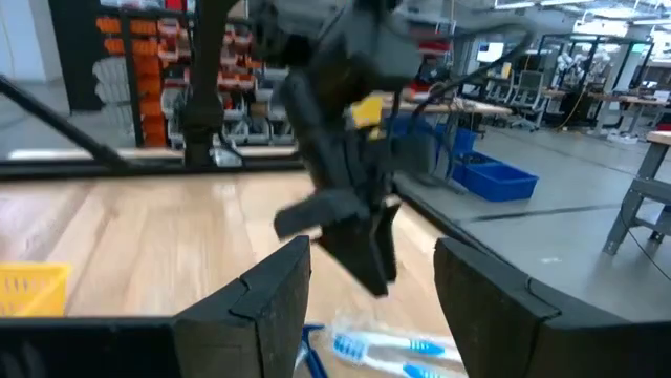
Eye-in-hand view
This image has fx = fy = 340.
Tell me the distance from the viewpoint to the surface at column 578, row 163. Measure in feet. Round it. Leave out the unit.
14
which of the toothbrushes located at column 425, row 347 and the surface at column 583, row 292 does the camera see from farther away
surface at column 583, row 292
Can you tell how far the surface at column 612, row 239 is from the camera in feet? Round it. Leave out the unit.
7
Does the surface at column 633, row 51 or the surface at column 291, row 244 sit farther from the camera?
surface at column 633, row 51
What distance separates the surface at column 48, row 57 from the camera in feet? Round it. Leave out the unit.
13
